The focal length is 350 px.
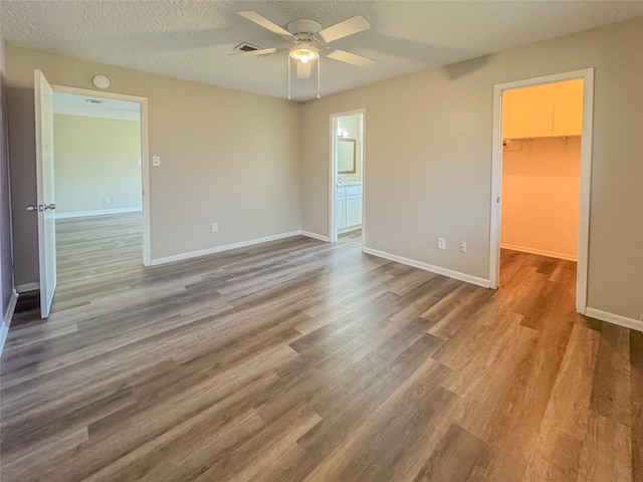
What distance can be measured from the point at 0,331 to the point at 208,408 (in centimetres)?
183

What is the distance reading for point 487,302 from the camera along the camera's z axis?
3.32 meters

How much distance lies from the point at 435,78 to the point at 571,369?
3.21m

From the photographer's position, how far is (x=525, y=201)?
506 cm

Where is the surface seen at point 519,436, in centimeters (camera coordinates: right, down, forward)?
(97, 95, 168)

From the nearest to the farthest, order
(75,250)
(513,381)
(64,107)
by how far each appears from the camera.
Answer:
(513,381) < (75,250) < (64,107)

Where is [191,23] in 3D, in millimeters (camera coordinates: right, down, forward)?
(-1039, -1736, 2754)

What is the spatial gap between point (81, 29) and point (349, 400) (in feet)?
11.8

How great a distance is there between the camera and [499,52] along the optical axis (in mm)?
3375

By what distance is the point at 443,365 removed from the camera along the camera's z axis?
2.29 m

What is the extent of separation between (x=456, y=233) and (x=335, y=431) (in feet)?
9.56

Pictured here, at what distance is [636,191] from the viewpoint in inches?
107

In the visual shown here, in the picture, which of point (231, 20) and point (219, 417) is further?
point (231, 20)

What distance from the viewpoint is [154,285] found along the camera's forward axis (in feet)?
12.5

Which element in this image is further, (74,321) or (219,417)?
(74,321)

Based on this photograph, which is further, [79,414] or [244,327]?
[244,327]

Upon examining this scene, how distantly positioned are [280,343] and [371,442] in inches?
42.4

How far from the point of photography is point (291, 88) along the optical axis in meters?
5.01

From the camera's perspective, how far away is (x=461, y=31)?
9.46 ft

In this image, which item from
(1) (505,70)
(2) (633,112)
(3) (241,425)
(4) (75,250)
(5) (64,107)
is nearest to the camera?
(3) (241,425)

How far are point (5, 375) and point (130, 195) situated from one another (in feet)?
26.5

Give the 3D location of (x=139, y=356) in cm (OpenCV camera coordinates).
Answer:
(-127, 81, 239)

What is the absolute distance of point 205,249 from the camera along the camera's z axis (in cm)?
512
